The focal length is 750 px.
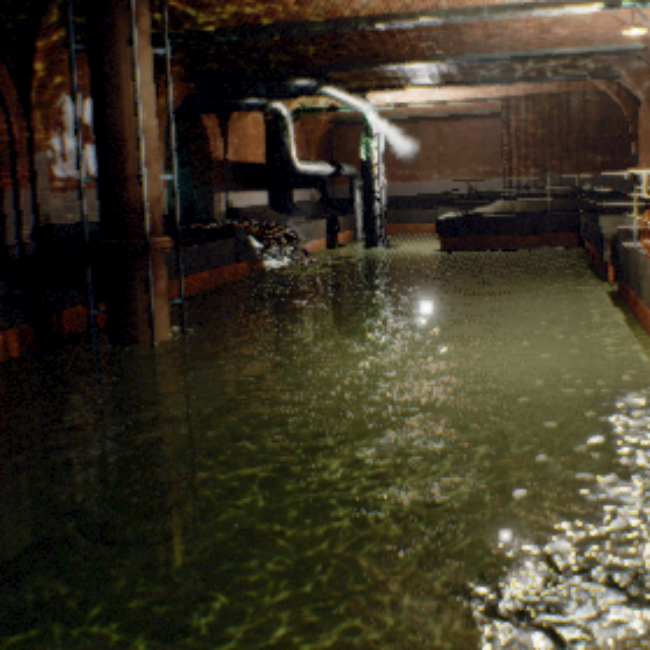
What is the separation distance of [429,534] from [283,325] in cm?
1152

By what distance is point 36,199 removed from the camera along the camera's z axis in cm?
1606

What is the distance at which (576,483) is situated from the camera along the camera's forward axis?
14802 millimetres

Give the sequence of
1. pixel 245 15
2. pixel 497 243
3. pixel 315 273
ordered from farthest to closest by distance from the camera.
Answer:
pixel 315 273 > pixel 497 243 > pixel 245 15

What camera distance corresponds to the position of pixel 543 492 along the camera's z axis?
49.4 ft

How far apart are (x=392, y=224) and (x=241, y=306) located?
56.2ft

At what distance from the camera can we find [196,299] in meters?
18.6

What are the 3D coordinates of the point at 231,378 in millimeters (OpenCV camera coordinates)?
(-2423, 1303, 20755)

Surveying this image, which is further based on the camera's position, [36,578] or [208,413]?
[208,413]

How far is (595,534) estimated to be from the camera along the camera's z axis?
1263 cm

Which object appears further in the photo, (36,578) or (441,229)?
(441,229)

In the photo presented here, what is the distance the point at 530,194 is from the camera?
89.4 ft

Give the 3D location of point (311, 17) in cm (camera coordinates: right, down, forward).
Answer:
(-25, -584, 1355)

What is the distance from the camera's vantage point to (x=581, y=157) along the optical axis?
87.1 ft

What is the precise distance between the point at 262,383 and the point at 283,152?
748 centimetres

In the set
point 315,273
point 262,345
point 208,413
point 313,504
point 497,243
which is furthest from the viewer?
point 315,273

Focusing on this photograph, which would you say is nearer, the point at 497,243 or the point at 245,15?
the point at 245,15

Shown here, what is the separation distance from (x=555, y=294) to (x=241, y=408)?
1197cm

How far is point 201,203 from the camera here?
987 inches

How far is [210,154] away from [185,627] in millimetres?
16279

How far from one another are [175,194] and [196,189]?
12.3 m

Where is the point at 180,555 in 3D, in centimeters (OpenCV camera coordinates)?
(-240, 384, 1368)

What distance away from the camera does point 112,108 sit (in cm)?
1196
